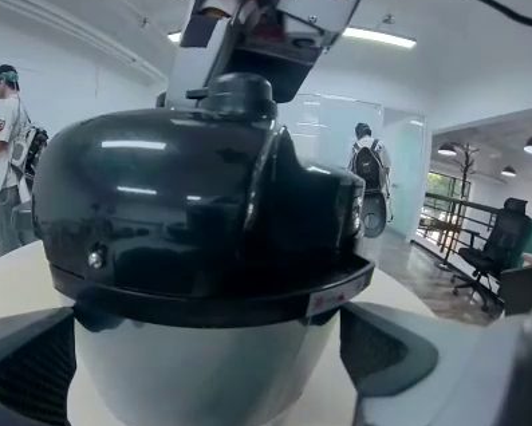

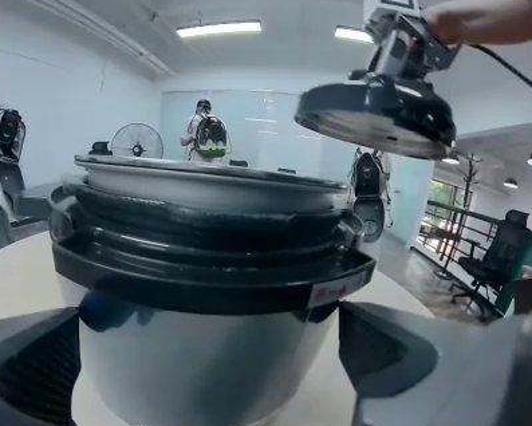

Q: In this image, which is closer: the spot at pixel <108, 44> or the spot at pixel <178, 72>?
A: spot at pixel <108, 44>
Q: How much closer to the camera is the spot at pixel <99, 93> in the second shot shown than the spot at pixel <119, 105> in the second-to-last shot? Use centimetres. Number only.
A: 54
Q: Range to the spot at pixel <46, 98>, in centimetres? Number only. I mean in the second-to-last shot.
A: 150
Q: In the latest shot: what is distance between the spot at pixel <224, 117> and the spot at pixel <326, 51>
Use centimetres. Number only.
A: 239
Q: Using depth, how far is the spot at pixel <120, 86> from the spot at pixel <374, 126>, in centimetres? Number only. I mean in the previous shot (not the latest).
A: 489
